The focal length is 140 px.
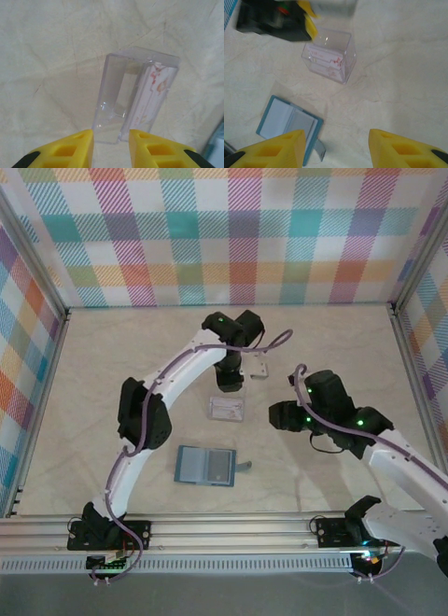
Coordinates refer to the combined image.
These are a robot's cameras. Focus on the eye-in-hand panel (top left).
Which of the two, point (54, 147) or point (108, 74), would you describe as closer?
point (54, 147)

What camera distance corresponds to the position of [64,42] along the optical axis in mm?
177

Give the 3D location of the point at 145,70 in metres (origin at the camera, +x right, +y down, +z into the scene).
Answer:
(0.046, -0.018, 0.178)

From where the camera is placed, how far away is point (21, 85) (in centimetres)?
21.4

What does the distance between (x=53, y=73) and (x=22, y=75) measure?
2.03 inches

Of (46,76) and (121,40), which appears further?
(46,76)

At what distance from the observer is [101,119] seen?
0.722 ft

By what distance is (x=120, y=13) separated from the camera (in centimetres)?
15.5

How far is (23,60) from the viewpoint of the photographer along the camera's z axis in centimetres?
19.5

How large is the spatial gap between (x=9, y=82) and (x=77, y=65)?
0.12 m

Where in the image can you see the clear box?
(136, 94)

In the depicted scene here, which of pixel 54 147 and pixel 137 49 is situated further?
pixel 137 49

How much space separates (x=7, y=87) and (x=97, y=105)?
0.485 feet

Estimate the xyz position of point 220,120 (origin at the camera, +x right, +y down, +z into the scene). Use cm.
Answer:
(15.6, 5.1, 19.3)

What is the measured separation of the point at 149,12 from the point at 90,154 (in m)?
0.15

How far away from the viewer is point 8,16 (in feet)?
0.57

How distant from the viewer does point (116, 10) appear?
0.506ft

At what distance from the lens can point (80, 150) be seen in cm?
6.4
